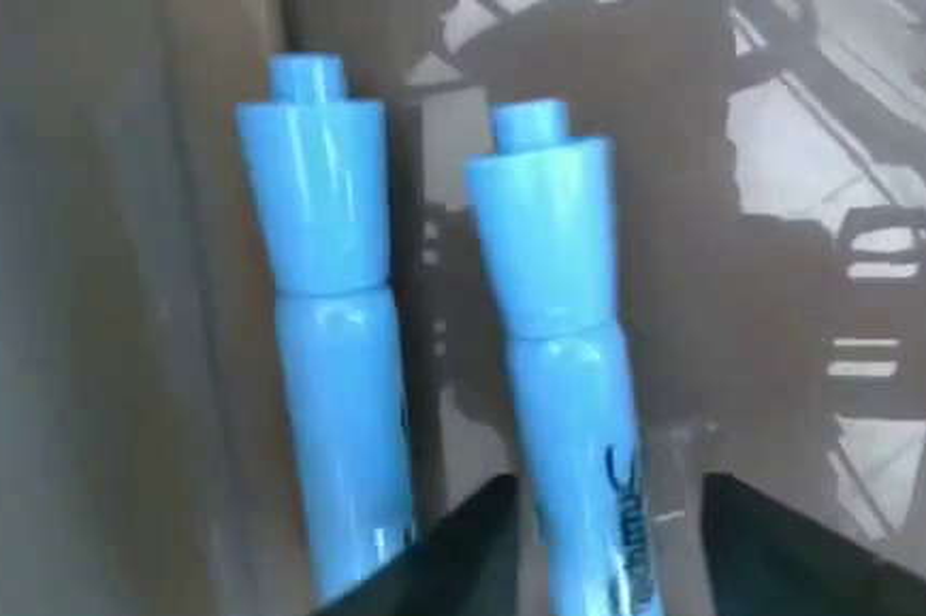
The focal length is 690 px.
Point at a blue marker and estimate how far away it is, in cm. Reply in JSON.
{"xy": [579, 427], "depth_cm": 8.7}
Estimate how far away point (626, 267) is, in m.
0.104
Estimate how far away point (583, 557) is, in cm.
9.2
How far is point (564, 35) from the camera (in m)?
0.093
